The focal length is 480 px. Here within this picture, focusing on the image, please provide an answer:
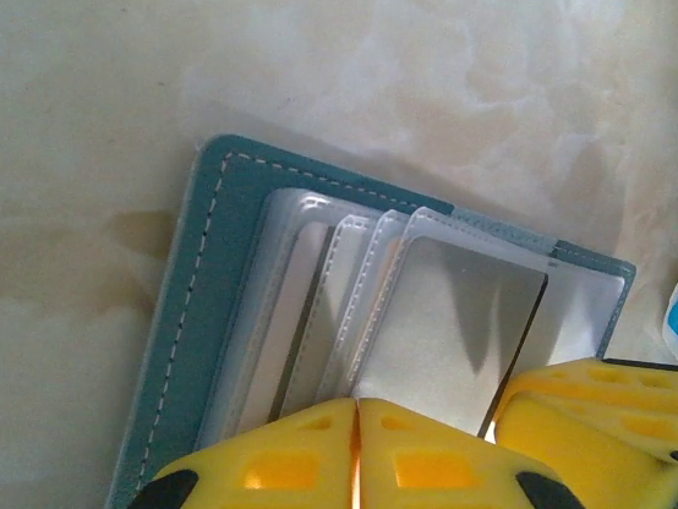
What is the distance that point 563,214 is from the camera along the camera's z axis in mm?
139

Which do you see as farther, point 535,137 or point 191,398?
point 535,137

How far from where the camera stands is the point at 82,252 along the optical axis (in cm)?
7.0

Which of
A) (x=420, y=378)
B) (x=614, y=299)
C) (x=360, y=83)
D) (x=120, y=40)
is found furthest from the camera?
(x=614, y=299)

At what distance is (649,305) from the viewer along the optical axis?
198mm

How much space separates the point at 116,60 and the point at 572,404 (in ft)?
0.38

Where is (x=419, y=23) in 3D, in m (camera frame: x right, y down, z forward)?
(0.015, -0.044, 0.091)

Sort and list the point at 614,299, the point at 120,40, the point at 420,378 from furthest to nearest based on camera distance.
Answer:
the point at 614,299
the point at 420,378
the point at 120,40

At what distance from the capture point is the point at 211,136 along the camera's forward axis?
7.5 centimetres

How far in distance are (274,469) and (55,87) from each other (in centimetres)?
6.1

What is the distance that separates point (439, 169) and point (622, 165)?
0.08 m

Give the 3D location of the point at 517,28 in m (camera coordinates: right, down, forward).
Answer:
(0.040, -0.051, 0.106)

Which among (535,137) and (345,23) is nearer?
(345,23)

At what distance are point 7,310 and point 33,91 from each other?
1.18 inches

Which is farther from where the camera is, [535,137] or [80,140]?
[535,137]

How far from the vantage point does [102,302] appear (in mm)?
74

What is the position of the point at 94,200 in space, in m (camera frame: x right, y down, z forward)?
(-0.035, -0.008, 0.069)

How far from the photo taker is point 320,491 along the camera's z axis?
0.197 feet

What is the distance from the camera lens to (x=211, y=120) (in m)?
0.07

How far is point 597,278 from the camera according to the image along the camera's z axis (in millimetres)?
143

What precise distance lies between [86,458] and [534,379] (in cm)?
10.4

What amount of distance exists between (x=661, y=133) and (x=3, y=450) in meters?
0.19

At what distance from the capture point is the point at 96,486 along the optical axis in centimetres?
8.3
